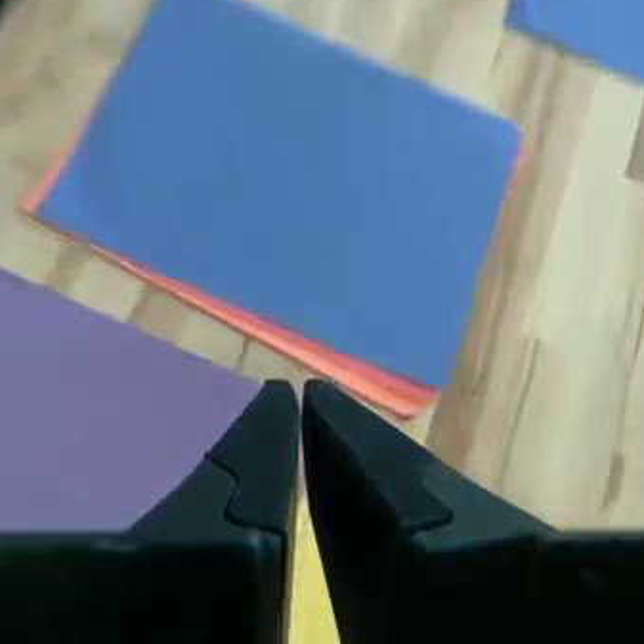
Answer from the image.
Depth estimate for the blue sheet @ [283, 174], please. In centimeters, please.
approximately 45.8 centimeters
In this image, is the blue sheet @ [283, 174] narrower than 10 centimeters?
no
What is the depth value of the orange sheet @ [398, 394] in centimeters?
approximately 42.9 centimeters
